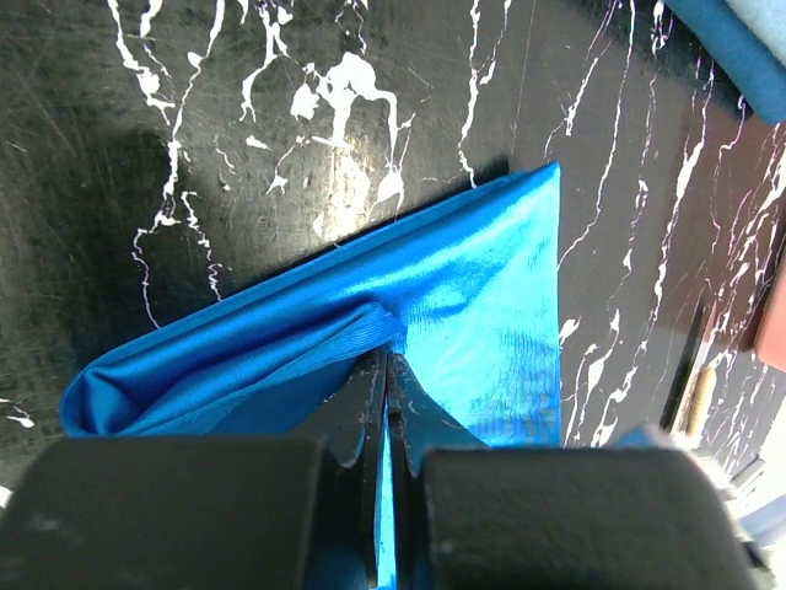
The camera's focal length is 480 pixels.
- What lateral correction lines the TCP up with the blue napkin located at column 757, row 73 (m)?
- right: 0.157m
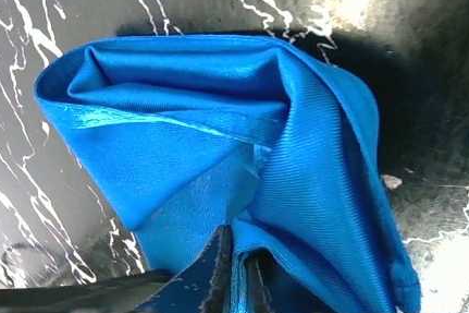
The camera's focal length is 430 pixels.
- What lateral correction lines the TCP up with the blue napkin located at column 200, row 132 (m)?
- left: 0.010m
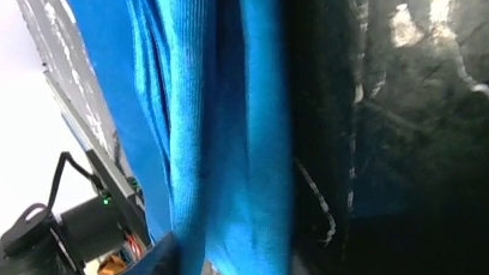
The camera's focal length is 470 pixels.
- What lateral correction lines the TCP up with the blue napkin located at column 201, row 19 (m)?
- left: 0.006m
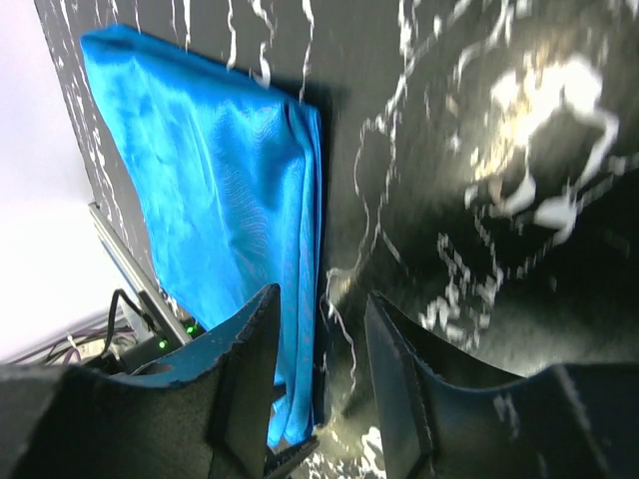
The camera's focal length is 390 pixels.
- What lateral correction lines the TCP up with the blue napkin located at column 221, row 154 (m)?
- left: 0.045m
